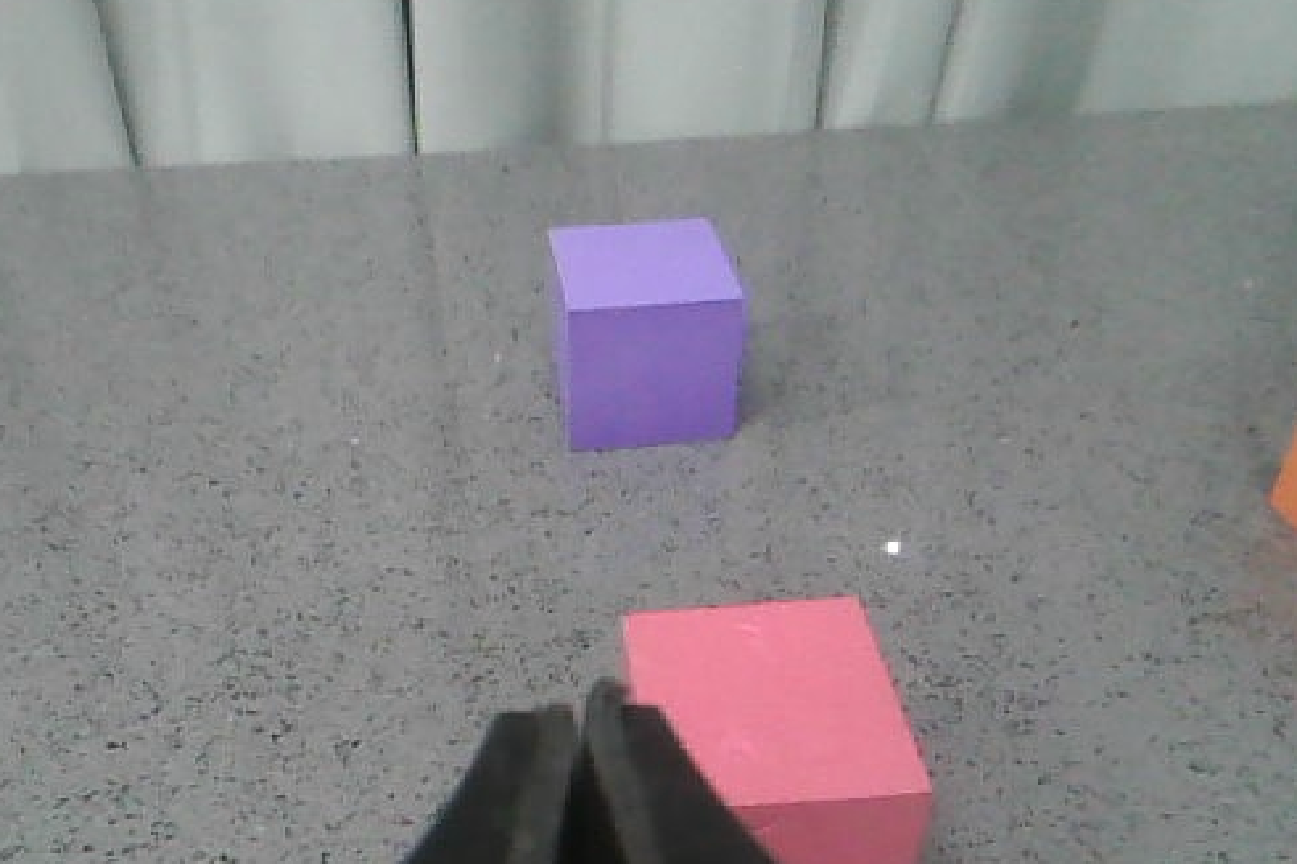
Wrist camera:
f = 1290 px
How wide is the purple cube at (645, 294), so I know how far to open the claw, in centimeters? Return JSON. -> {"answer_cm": 6.4}
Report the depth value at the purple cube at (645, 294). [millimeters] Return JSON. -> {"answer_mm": 440}
